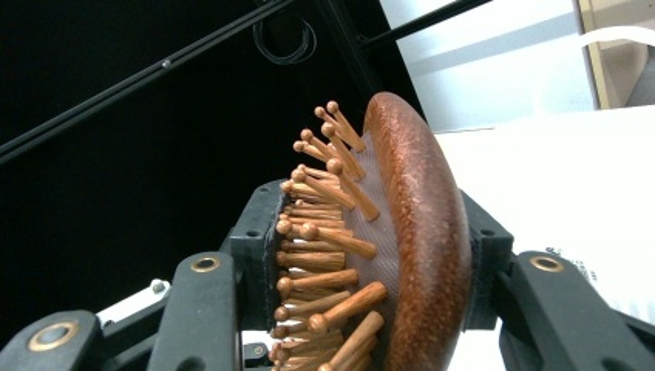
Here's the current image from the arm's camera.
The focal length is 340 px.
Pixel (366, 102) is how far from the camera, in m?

~1.585 meters

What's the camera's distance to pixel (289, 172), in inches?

~59.3 inches

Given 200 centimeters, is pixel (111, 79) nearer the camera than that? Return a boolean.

true

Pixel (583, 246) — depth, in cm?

~20.6 centimeters

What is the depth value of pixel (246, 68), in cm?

~136.0 centimeters

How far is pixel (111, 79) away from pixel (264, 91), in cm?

~55.1 centimeters

